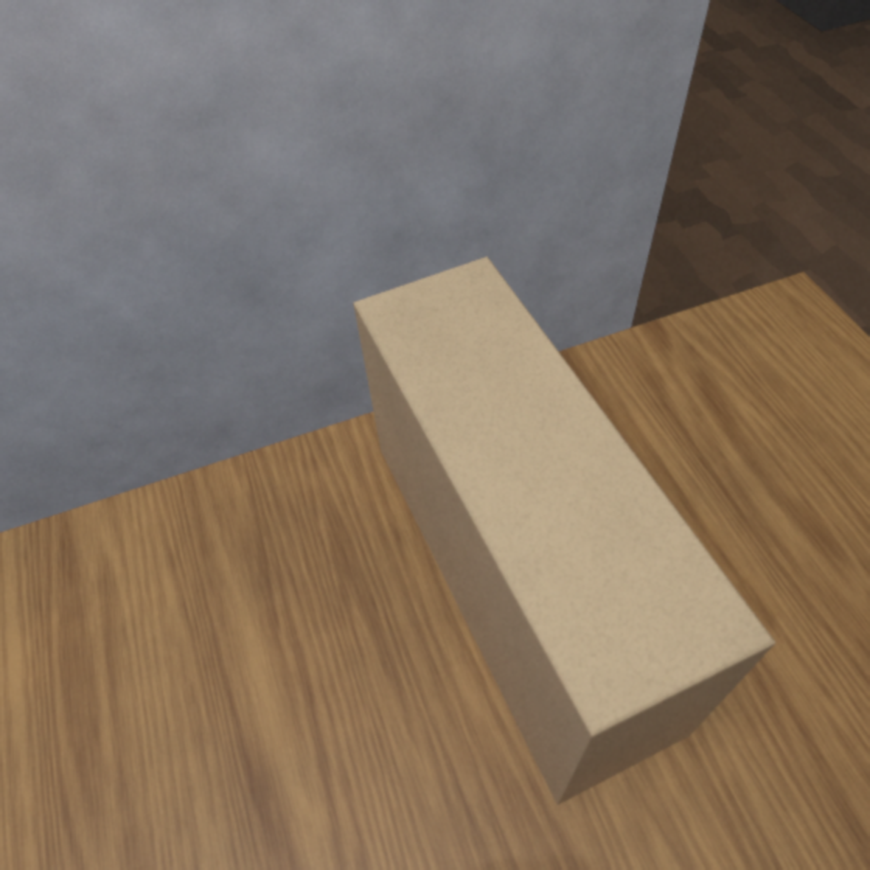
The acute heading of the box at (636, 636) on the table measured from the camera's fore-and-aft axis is 20 deg.
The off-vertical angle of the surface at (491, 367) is 90 deg.
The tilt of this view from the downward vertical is 36 deg.
